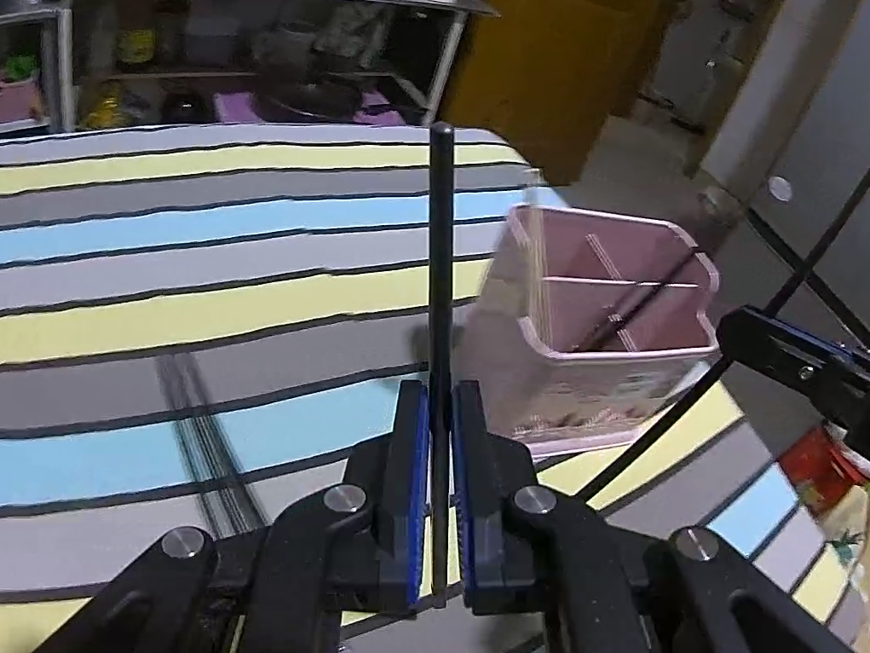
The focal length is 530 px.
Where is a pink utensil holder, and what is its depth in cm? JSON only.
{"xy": [545, 392], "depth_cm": 29.4}
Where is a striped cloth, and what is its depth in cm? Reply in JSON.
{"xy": [300, 311], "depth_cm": 38.0}
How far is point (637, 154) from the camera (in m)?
2.910
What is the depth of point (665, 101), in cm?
349.5
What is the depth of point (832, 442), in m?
0.989
